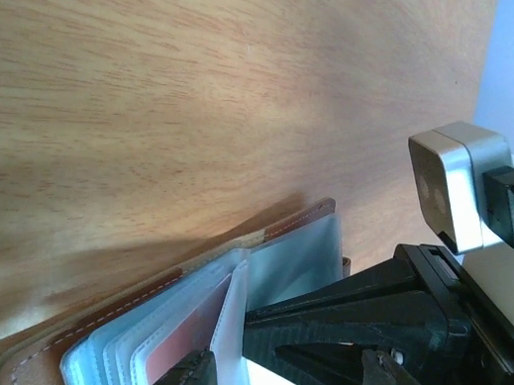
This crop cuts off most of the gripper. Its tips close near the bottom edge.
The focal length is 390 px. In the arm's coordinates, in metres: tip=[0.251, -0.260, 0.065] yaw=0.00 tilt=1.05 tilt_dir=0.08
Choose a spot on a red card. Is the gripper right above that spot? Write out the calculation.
Red card: at (185, 332)
Going straight down, the gripper lands at: (167, 320)
Gap right in the image ≈ 0.006 m
Gap up in the image ≈ -0.008 m
Image right, in the arm's axes = (cos(yaw), sin(yaw)) = (cos(0.00), sin(0.00)) = (1.000, 0.000)
Image up, in the arm's axes = (-sin(yaw), cos(yaw)) = (0.000, 1.000)
Move = gap right × image right + gap up × image up = 0.006 × (1.000, 0.000) + (-0.008) × (0.000, 1.000) = (0.006, -0.008) m
Target = tip + move = (0.251, -0.260) + (0.006, -0.008) = (0.257, -0.268) m
Distance to move = √(0.006² + (-0.008)²) = 0.010 m
Lined up (within 0.02 m)? 0.010 < 0.02, so yes
